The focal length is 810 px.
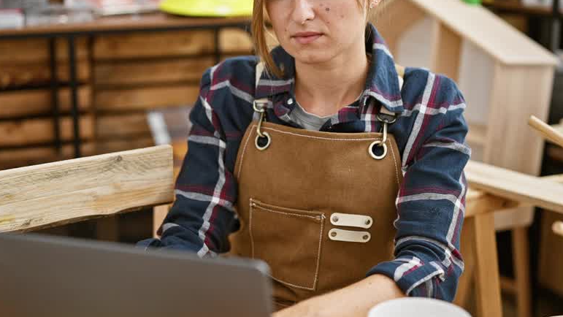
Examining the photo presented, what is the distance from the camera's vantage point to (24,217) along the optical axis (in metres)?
1.36

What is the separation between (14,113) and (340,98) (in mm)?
2881

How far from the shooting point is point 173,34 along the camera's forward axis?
419 cm

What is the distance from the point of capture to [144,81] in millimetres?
4216

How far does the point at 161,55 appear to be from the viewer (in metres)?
4.21

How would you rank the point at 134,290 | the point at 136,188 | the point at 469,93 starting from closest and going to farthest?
the point at 134,290 < the point at 136,188 < the point at 469,93

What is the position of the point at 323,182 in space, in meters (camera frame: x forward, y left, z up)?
(1.49, -0.08, -0.04)

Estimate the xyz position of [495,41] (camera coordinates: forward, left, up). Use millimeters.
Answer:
(2692, -707, 387)

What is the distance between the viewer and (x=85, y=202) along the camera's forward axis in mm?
1419

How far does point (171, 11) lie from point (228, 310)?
9.51 feet

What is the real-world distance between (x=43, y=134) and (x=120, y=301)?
352 centimetres

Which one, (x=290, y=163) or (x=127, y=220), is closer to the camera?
(x=290, y=163)

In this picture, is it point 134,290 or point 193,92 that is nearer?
point 134,290

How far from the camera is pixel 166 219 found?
1.50 m

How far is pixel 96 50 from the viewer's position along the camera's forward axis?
406 cm

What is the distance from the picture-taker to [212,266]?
0.71m

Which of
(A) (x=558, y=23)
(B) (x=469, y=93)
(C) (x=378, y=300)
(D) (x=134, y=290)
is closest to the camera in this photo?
(D) (x=134, y=290)

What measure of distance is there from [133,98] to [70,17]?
0.78 meters

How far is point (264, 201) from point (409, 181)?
293 mm

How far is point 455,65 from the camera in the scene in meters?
3.01

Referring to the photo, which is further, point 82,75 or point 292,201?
point 82,75

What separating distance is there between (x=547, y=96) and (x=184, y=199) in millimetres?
1575

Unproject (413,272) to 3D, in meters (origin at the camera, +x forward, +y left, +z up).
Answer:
(1.25, -0.20, -0.17)
